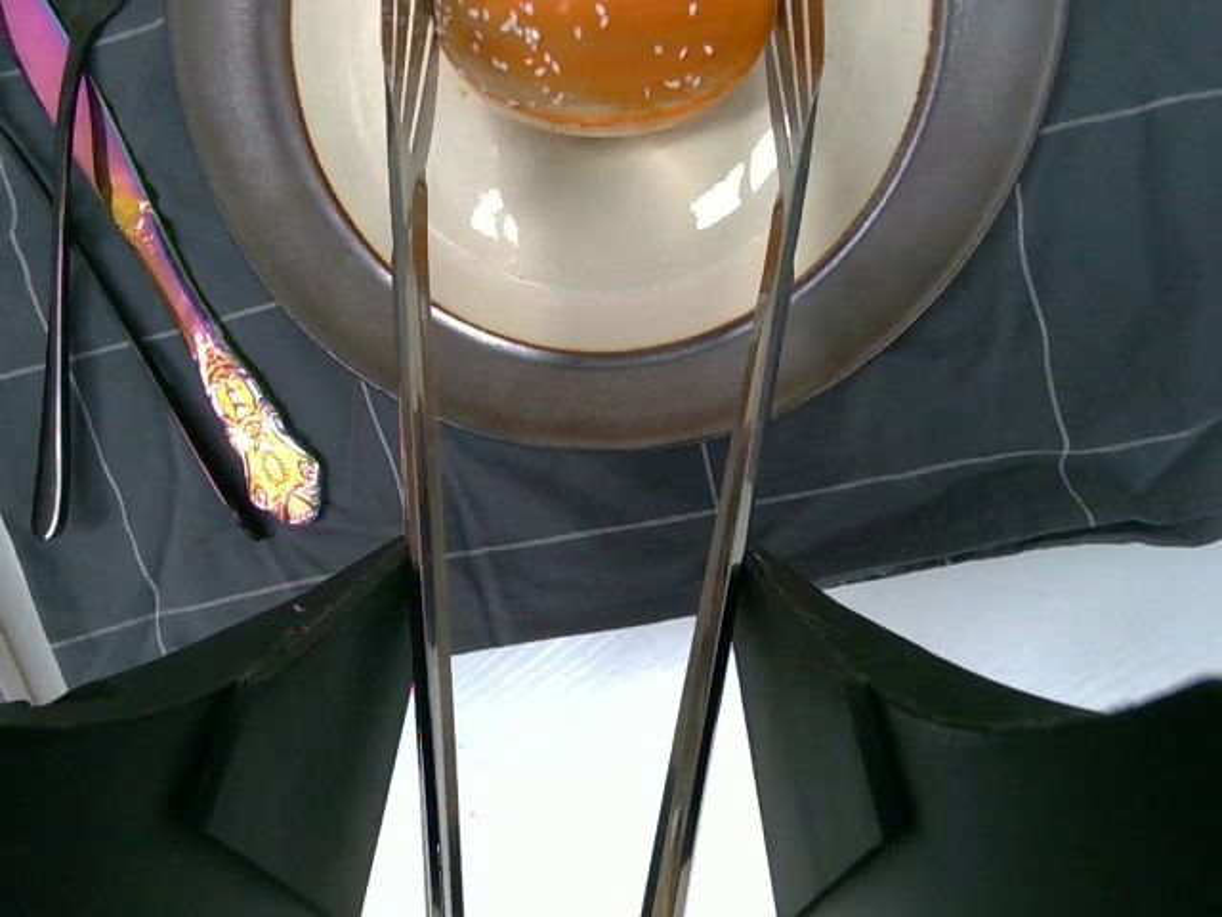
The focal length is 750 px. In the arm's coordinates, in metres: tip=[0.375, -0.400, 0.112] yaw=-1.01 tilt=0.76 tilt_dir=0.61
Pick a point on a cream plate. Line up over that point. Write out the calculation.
Cream plate: at (955, 249)
Going straight down, the gripper lands at: (597, 497)
Error right in the image ≈ 0.090 m
Error up in the image ≈ 0.068 m
Image right, in the arm's axes = (cos(yaw), sin(yaw)) = (cos(-1.01), sin(-1.01)) = (0.532, -0.847)
Image up, in the arm's axes = (-sin(yaw), cos(yaw)) = (0.847, 0.532)
Move = error right * image right + error up * image up = 0.090 * (0.532, -0.847) + 0.068 * (0.847, 0.532) = (0.105, -0.040) m
New position = tip + move = (0.375, -0.400) + (0.105, -0.040) = (0.480, -0.440) m
Distance to move = sqrt(0.105^2 + (-0.040)^2) = 0.112 m
Lined up already (within 0.02 m)? 0.112 >= 0.02, so no
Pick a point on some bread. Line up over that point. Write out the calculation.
Bread: at (602, 58)
Going straight down, the gripper lands at: (597, 497)
Error right in the image ≈ 0.003 m
Error up in the image ≈ 0.103 m
Image right, in the arm's axes = (cos(yaw), sin(yaw)) = (cos(-1.01), sin(-1.01)) = (0.532, -0.847)
Image up, in the arm's axes = (-sin(yaw), cos(yaw)) = (0.847, 0.532)
Move = error right * image right + error up * image up = 0.003 * (0.532, -0.847) + 0.103 * (0.847, 0.532) = (0.089, 0.052) m
New position = tip + move = (0.375, -0.400) + (0.089, 0.052) = (0.464, -0.348) m
Distance to move = sqrt(0.089^2 + 0.052^2) = 0.103 m
Lined up already (within 0.02 m)? 0.103 >= 0.02, so no
